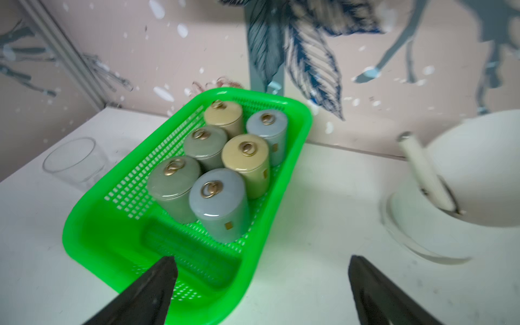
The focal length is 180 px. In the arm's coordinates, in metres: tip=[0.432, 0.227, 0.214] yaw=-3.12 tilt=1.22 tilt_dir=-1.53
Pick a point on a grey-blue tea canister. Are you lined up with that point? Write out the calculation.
Grey-blue tea canister: pixel (219, 205)
Where the gripper would land if lowered straight down: (267, 313)
Offset right in the picture ≈ -0.061 m
Offset up in the picture ≈ 0.096 m
Picture right, in the arm's axes = (cos(yaw), sin(yaw)) = (cos(-3.12), sin(-3.12)) = (-1.000, -0.022)
Picture up, in the arm's axes = (-sin(yaw), cos(yaw)) = (0.022, -1.000)
Move = offset right × picture right + offset up × picture up = -0.061 × (-1.000, -0.022) + 0.096 × (0.022, -1.000) = (0.063, -0.095) m
Goal = tip + move = (0.432, 0.227) + (0.063, -0.095) = (0.495, 0.132) m
Length of the move = √(0.063² + (-0.095)²) = 0.114 m
Lined up (within 0.02 m)? 0.114 ≥ 0.02, so no
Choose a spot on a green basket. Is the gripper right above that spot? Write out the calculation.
Green basket: pixel (120, 231)
Where the gripper would land if lowered straight down: (267, 313)
Offset right in the picture ≈ -0.231 m
Offset up in the picture ≈ 0.090 m
Picture right, in the arm's axes = (cos(yaw), sin(yaw)) = (cos(-3.12), sin(-3.12)) = (-1.000, -0.022)
Picture up, in the arm's axes = (-sin(yaw), cos(yaw)) = (0.022, -1.000)
Move = offset right × picture right + offset up × picture up = -0.231 × (-1.000, -0.022) + 0.090 × (0.022, -1.000) = (0.233, -0.085) m
Goal = tip + move = (0.432, 0.227) + (0.233, -0.085) = (0.665, 0.142) m
Length of the move = √(0.233² + (-0.085)²) = 0.248 m
Lined up (within 0.02 m)? 0.248 ≥ 0.02, so no
